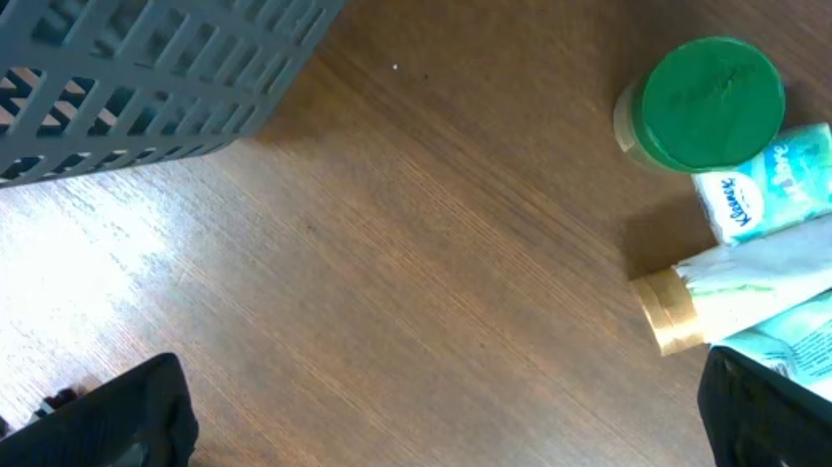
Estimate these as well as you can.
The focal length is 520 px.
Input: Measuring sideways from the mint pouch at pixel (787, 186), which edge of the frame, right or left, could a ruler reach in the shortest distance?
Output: Right
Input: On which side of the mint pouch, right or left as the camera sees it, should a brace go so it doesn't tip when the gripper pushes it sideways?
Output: Right
